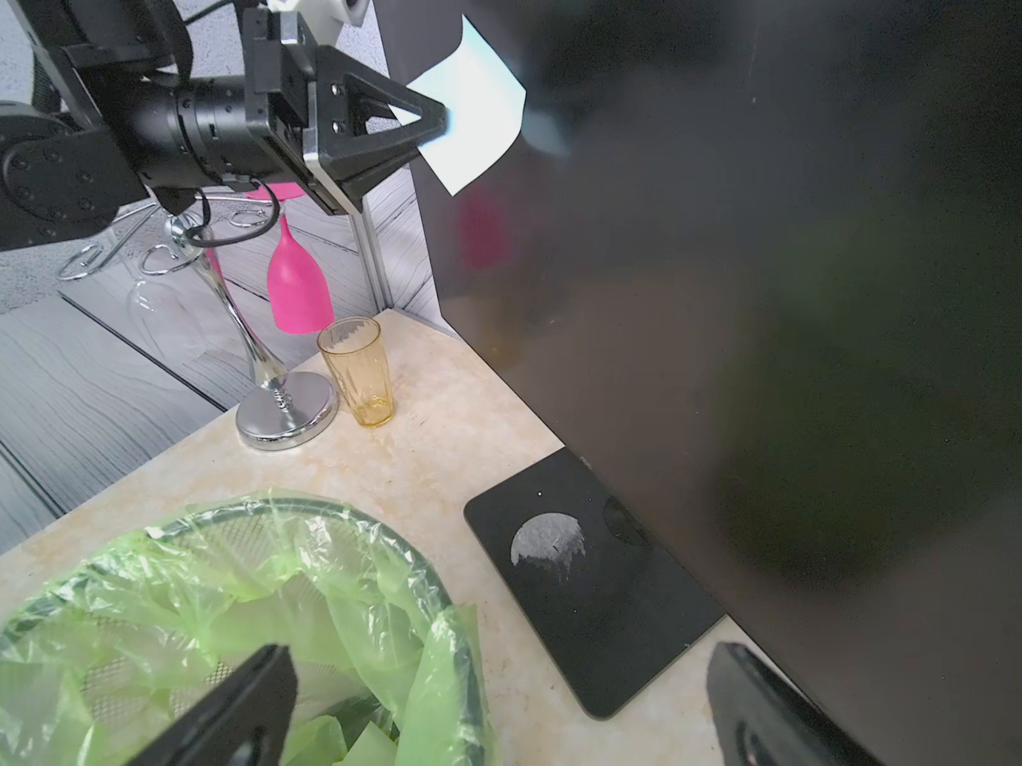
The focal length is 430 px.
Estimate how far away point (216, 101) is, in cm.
24.6
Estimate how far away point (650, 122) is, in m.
0.184
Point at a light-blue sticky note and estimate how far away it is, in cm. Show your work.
Position in the image: (471, 83)
Edge pixels: (429, 69), (500, 156)
Apparent size = sqrt((500 - 429)**2 + (156 - 69)**2) = 112 px
Actual size ~ 7.0 cm
Distance from the camera = focal length * actual size / apparent size = 430 * 7.0 / 112 = 26.9 cm
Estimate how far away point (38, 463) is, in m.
0.552
